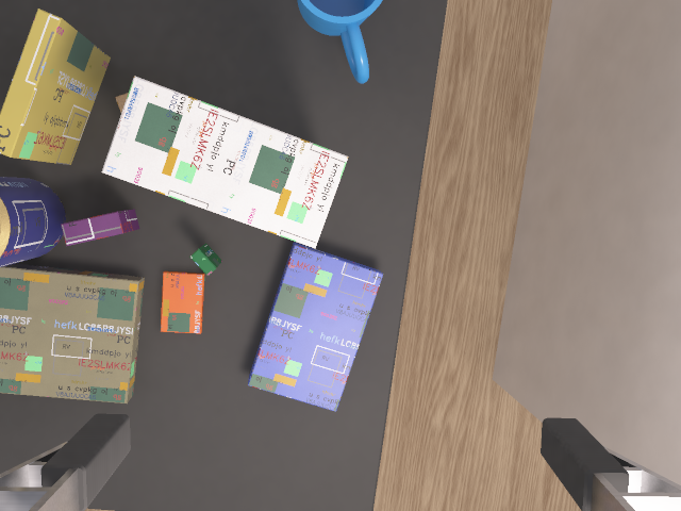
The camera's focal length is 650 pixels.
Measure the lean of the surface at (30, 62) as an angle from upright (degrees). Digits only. 90
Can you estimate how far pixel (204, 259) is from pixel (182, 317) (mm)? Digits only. 76
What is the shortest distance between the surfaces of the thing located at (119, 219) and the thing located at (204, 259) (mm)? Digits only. 51
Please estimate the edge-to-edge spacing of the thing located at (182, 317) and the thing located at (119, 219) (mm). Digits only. 40
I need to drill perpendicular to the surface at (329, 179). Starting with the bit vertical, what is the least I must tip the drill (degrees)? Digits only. 0
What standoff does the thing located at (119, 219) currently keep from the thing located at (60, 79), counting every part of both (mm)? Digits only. 46
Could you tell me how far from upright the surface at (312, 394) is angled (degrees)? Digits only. 90
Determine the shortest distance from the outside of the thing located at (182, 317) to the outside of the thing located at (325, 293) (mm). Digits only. 50
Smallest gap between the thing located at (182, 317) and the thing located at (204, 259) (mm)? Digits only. 9
